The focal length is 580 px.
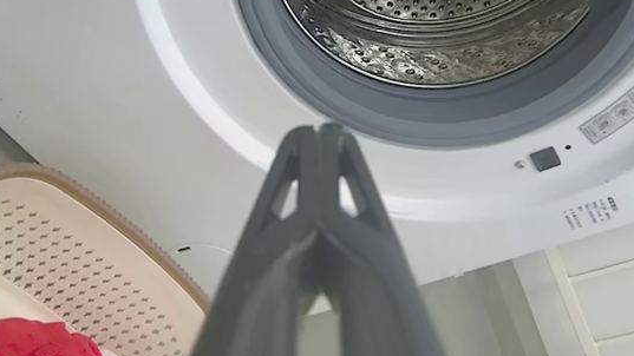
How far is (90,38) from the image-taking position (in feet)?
1.652

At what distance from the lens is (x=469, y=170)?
564 mm

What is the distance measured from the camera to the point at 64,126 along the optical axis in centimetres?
57.9

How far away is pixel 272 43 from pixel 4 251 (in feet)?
1.023

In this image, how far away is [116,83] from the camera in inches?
20.94

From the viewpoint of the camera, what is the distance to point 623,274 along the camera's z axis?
1.911m

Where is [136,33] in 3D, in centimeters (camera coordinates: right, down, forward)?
(-15.6, -12.5, 49.3)

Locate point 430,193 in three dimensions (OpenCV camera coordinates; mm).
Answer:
(114, 15, 587)

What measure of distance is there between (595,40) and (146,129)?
1.356 ft

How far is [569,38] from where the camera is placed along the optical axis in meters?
0.490

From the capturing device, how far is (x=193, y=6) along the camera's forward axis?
488mm

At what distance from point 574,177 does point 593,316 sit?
1.643m

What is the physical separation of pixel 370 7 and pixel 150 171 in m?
0.435

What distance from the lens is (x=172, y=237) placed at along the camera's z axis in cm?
66.6

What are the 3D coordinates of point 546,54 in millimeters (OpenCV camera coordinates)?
(207, -111, 510)

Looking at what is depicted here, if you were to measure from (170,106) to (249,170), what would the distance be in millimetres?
98

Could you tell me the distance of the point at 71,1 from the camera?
0.481m

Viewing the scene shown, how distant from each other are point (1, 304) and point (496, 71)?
515mm
